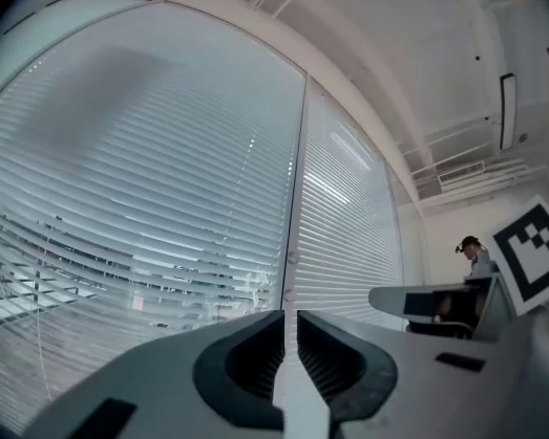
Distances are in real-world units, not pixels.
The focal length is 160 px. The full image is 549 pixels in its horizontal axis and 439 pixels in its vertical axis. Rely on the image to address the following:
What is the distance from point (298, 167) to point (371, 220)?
1.925 ft

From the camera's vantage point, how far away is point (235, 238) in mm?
372

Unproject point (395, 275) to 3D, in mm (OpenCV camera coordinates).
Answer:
(872, 397, 916)

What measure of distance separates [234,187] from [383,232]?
980 millimetres

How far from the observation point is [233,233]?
1.222 feet

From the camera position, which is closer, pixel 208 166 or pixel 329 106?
pixel 208 166

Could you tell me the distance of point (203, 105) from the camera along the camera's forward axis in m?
0.404

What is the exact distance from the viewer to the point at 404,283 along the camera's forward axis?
1032mm

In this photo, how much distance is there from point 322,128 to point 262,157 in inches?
19.56

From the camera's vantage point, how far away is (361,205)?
788mm

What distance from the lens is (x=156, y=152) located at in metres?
0.315

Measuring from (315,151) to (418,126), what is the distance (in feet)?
9.252

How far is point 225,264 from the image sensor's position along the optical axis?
1.124 ft

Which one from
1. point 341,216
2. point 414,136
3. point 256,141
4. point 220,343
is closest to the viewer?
point 220,343

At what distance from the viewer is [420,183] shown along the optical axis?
8.660ft

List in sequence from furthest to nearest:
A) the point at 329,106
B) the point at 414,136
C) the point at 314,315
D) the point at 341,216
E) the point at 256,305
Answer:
the point at 414,136 → the point at 329,106 → the point at 341,216 → the point at 256,305 → the point at 314,315

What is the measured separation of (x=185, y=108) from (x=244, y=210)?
13.33 inches

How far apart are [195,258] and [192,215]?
0.306ft

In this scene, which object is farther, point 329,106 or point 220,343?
point 329,106

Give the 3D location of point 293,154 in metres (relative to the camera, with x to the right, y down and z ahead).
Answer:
(0.065, -0.234, 0.545)

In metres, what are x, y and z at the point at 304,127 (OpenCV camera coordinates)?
(0.124, -0.401, 0.628)

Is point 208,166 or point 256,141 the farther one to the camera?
point 256,141

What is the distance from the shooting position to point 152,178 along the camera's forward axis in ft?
0.987
